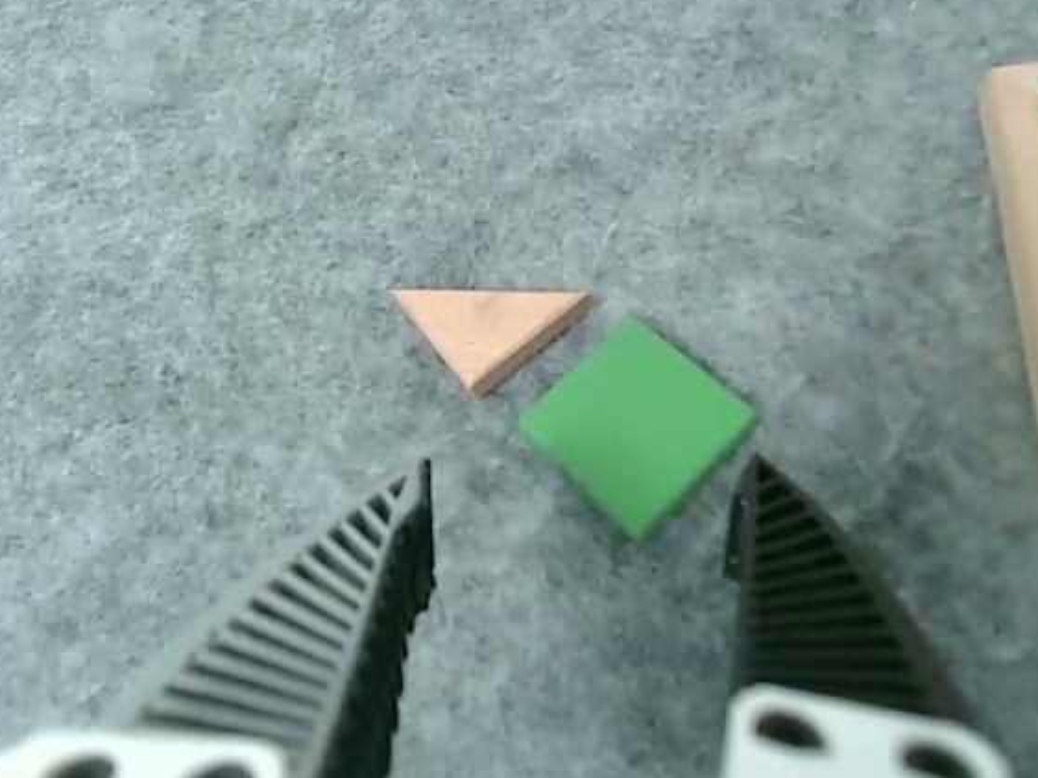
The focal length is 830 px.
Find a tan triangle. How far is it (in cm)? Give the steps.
Position in the image: (486, 329)
Opposite edges: (492, 389), (494, 291)
Size in pixels = sqrt((494 - 492)^2 + (389 - 291)^2) = 98 px
Real size ≈ 2.3 cm
Distance from the camera = focal length * real size / size in pixels = 830 * 2.3 / 98 = 19.5 cm
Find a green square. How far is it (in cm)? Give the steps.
Position in the image: (639, 425)
Opposite edges: (580, 362), (700, 483)
Size in pixels = sqrt((700 - 580)^2 + (483 - 362)^2) = 170 px
Real size ≈ 3.4 cm
Distance from the camera = focal length * real size / size in pixels = 830 * 3.4 / 170 = 16.6 cm
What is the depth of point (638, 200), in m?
0.198
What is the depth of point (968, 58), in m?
0.192
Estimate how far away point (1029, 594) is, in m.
0.143
